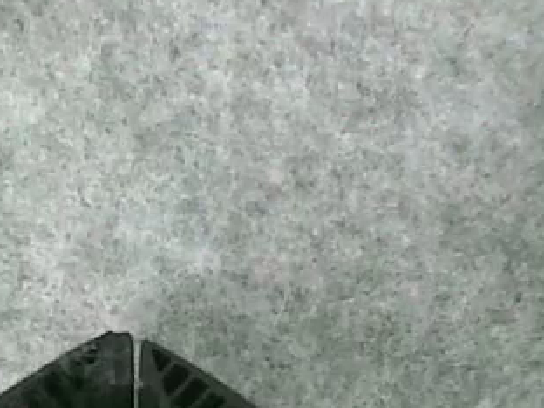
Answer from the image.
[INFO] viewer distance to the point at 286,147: 14.2 cm
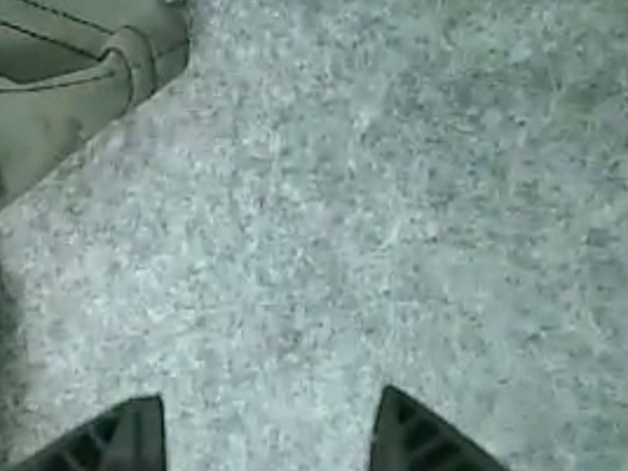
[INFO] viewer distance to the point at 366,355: 24.8 cm
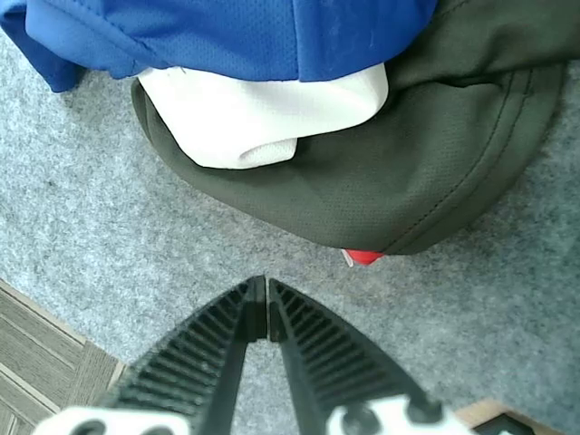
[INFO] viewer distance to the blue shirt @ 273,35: 12.0 cm
